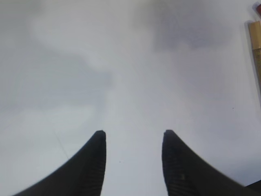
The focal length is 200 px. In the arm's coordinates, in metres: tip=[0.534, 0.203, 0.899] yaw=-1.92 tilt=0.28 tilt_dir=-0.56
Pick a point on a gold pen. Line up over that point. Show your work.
Gold pen: pixel (257, 44)
Going straight down, the gripper lands at: (126, 107)
Offset right in the image: about 0.158 m
Offset up in the image: about 0.079 m
Image right, in the arm's axes = (cos(yaw), sin(yaw)) = (cos(-1.92), sin(-1.92)) = (-0.342, -0.940)
Image up, in the arm's axes = (-sin(yaw), cos(yaw)) = (0.940, -0.342)
Move = offset right * image right + offset up * image up = 0.158 * (-0.342, -0.940) + 0.079 * (0.940, -0.342) = (0.020, -0.176) m
Goal = tip + move = (0.534, 0.203) + (0.020, -0.176) = (0.554, 0.027) m
Length of the move = sqrt(0.020^2 + (-0.176)^2) = 0.177 m
Lined up before the move (within 0.02 m)? 0.177 >= 0.02, so no
